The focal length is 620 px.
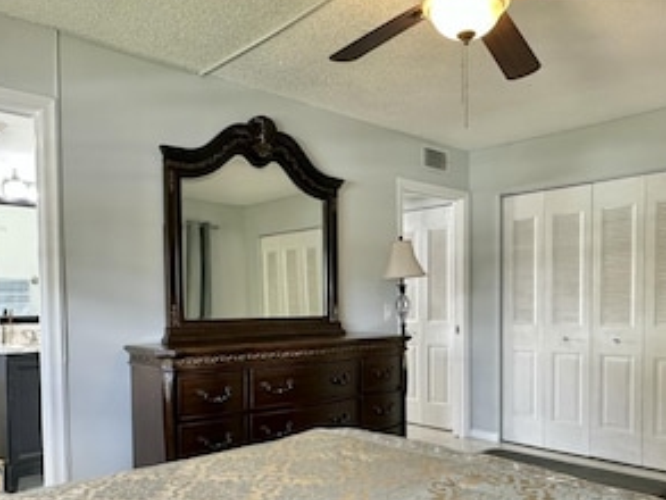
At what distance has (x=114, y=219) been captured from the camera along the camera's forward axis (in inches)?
128

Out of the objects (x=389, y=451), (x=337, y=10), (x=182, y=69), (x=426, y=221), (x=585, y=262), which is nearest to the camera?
(x=389, y=451)

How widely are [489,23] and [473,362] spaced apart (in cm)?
360

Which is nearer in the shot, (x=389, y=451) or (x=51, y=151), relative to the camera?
(x=389, y=451)

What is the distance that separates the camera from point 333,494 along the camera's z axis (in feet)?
5.07

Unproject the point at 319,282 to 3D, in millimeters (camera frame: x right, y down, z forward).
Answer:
(-78, 244, 4102)

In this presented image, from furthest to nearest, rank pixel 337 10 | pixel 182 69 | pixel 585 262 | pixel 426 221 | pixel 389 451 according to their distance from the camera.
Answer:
pixel 426 221 > pixel 585 262 > pixel 182 69 > pixel 337 10 > pixel 389 451

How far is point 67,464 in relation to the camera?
9.78ft

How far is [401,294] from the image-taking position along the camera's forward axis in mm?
4549

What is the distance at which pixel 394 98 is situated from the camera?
4023 mm

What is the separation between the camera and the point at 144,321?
3.32 metres

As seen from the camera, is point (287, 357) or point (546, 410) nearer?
point (287, 357)

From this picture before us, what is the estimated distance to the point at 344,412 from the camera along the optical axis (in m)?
3.53

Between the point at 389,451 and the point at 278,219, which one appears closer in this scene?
the point at 389,451

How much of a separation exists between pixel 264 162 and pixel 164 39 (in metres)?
0.92

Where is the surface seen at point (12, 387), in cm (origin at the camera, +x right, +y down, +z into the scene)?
(-200, 89, 395)

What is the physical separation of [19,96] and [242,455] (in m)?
2.03

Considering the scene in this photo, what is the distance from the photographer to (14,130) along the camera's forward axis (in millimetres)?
4150

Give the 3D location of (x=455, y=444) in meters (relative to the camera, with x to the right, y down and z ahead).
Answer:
(1.02, 1.62, 4.92)

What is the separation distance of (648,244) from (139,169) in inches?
127

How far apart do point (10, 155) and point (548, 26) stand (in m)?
3.58

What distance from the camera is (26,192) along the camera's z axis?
15.2ft

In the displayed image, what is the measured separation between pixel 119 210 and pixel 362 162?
1.79 meters
